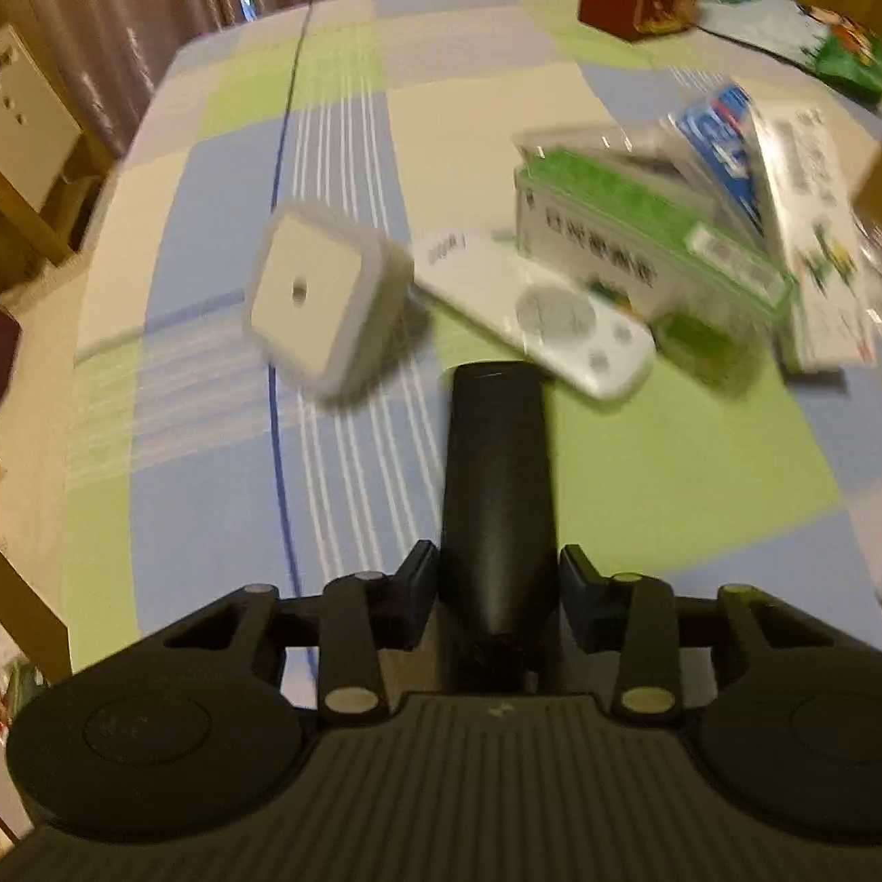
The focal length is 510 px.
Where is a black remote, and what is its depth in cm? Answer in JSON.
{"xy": [497, 475], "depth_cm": 15.3}
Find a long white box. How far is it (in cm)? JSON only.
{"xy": [818, 231], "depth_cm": 17.0}
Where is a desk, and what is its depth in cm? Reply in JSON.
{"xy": [255, 516], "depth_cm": 17.2}
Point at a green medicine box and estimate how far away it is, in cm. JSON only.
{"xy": [648, 265], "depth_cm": 16.9}
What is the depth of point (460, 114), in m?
0.271
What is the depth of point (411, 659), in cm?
14.8
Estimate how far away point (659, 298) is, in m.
0.177
